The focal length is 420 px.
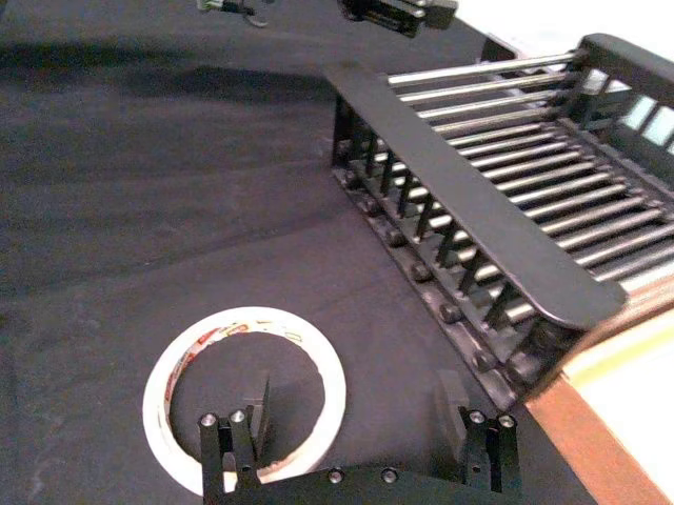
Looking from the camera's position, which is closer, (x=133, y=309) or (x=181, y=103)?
(x=133, y=309)

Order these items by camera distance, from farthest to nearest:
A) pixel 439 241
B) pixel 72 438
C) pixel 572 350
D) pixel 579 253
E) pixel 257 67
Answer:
pixel 257 67 → pixel 579 253 → pixel 439 241 → pixel 72 438 → pixel 572 350

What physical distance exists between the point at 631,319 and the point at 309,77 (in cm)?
38.3

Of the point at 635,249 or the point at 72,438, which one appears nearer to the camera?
the point at 72,438

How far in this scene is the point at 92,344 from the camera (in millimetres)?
216

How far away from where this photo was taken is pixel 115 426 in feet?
0.618

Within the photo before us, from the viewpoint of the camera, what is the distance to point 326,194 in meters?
0.313

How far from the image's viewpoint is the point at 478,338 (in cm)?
22.0

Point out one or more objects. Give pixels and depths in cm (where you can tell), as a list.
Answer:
- black box [462,233]
- white tape [304,342]: 21.9 cm

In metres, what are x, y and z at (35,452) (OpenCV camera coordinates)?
(-0.132, 0.085, 0.179)

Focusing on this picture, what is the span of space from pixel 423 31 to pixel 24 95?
485mm

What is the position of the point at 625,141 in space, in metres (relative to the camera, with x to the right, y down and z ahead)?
(0.242, -0.099, 0.348)

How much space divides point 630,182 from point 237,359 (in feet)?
1.066

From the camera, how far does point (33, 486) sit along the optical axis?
17.1cm

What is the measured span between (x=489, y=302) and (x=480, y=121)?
190 mm

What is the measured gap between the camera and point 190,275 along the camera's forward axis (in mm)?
251

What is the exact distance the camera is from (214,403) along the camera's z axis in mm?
199

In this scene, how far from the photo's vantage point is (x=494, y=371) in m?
0.212
